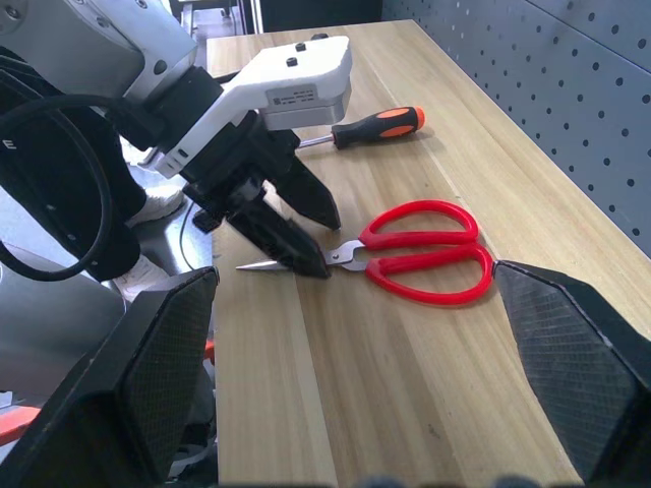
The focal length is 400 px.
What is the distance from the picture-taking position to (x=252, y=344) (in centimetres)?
23.0

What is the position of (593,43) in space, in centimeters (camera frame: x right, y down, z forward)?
(19.0, -14.0, 27.7)

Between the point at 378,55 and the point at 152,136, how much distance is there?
0.38 m

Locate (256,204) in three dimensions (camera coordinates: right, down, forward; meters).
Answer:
(-0.035, -0.022, 0.223)

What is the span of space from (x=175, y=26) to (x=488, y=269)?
221mm

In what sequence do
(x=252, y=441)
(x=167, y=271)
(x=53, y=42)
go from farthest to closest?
(x=167, y=271) → (x=252, y=441) → (x=53, y=42)

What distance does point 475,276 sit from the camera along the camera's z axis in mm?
257

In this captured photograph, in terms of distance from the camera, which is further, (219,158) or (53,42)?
(219,158)

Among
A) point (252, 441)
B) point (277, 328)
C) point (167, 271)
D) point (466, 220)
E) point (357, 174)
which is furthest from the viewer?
point (167, 271)

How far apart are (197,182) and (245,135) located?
0.120 ft

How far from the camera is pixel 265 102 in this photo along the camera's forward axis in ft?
0.60

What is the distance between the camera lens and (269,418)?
0.664 feet

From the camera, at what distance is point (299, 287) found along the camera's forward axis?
25.5cm

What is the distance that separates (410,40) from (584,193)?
12.58 inches

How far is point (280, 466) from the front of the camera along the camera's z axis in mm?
188

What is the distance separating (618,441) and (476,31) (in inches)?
17.77

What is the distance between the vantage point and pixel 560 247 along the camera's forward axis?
27.0 cm

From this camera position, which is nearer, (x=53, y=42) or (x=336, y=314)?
(x=53, y=42)

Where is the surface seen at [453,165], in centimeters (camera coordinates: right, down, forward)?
(11.0, -6.6, 33.3)

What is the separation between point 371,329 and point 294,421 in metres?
0.07

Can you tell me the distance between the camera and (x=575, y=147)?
30.8 cm

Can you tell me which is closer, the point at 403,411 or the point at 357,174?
the point at 403,411

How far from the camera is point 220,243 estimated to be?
28.1cm
